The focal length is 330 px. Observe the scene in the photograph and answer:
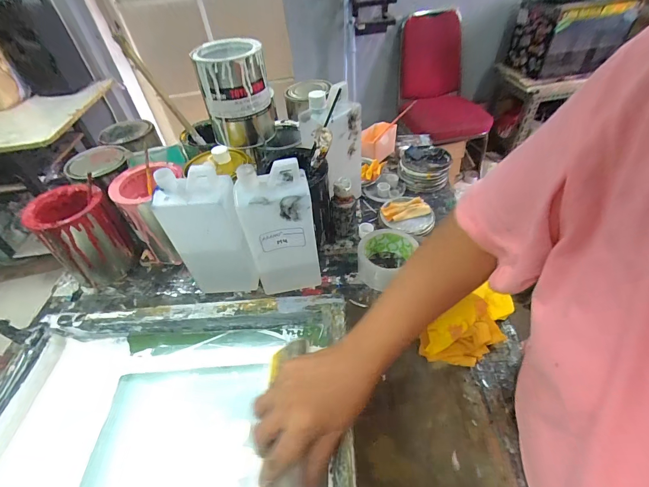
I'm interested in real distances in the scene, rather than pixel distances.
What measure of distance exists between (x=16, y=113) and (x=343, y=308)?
182.8 cm

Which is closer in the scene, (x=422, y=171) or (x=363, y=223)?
(x=363, y=223)

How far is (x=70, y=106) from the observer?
159.8 centimetres

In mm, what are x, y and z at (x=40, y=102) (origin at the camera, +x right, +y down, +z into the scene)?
(-1307, -651, 1512)

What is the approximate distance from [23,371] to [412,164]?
2.374 feet

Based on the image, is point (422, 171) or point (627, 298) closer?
point (627, 298)

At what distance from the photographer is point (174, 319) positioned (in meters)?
0.47

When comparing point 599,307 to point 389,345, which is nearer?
point 599,307

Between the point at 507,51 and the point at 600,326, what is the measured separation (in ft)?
8.34

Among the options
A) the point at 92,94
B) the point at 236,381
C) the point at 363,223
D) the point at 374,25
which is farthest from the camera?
the point at 374,25

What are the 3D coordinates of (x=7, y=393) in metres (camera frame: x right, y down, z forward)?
(-0.399, 0.189, 0.413)

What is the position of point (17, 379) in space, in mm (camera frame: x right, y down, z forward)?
(-398, 177, 426)

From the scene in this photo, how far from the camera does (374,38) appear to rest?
1.98 m

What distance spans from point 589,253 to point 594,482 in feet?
0.54

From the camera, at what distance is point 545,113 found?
1870 millimetres

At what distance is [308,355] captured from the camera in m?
0.36

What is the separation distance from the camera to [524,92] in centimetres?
176.6

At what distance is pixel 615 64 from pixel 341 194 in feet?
1.22

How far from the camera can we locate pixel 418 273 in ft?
1.24

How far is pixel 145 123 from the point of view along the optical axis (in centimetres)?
67.6

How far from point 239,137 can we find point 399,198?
12.93 inches

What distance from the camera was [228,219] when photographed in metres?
0.43

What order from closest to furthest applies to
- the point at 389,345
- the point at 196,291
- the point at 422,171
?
1. the point at 389,345
2. the point at 196,291
3. the point at 422,171
